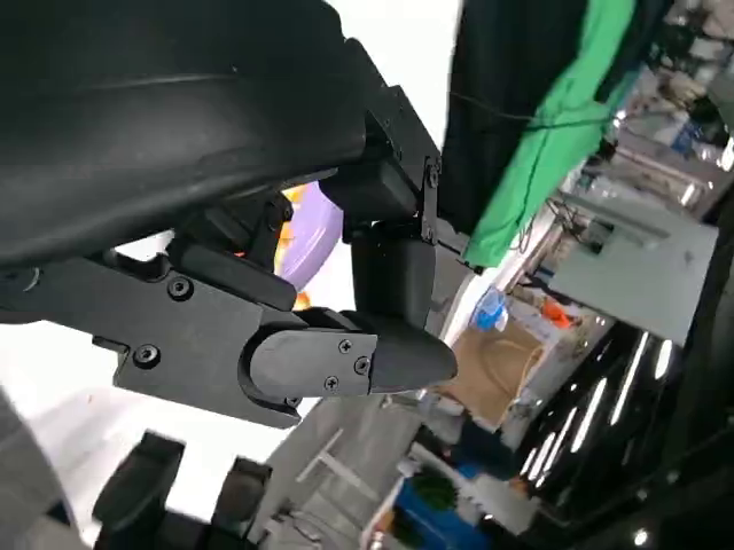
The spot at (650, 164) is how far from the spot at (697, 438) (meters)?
3.8
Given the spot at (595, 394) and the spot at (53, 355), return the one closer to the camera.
spot at (53, 355)
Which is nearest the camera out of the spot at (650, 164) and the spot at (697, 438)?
spot at (697, 438)
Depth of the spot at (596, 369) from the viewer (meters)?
5.6
